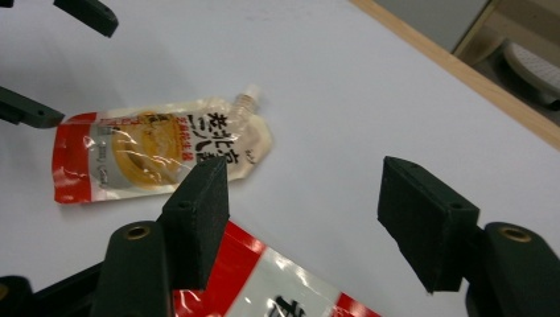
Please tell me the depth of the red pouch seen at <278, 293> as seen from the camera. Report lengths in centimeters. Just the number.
18.0
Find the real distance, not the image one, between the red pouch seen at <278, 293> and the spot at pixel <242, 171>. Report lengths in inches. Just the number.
3.7
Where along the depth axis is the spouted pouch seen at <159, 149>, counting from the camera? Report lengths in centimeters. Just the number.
21.9
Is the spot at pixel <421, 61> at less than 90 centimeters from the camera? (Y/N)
Y.
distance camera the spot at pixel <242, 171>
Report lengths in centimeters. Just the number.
23.0
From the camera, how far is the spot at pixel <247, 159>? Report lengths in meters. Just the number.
0.237
